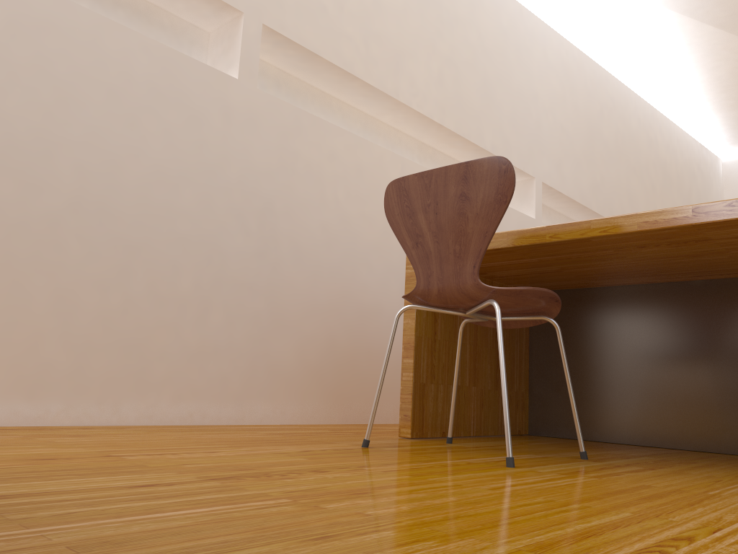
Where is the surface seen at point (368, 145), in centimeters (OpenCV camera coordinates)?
(0, -57, 279)

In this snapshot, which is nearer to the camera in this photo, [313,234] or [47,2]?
[47,2]

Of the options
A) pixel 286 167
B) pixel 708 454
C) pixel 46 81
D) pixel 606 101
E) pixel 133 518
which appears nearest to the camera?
pixel 133 518

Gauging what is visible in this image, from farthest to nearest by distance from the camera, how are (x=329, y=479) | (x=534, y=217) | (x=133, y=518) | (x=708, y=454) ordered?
(x=534, y=217)
(x=708, y=454)
(x=329, y=479)
(x=133, y=518)

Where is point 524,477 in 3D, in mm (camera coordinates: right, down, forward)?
(282, 364, 1160)

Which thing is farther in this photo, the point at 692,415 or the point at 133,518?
the point at 692,415

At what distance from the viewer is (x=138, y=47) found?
2.01 meters

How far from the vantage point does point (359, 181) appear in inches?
107

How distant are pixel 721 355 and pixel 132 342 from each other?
1.85m

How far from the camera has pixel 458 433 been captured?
2121 millimetres

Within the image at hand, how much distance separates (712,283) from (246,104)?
5.62 feet

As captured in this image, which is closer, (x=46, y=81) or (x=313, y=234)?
(x=46, y=81)

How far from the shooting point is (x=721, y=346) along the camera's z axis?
2059 millimetres

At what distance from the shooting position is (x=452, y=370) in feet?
6.96

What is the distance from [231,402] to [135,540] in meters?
1.62

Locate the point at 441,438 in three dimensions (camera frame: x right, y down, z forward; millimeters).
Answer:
(229, 512, 2022)

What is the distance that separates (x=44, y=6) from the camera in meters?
1.80

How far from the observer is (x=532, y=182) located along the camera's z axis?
12.9 feet

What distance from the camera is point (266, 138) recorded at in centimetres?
236

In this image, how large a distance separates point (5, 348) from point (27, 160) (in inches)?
20.0

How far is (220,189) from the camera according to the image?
2.19 metres

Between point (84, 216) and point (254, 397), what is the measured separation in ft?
2.70

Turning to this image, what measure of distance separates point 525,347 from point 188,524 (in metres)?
2.01
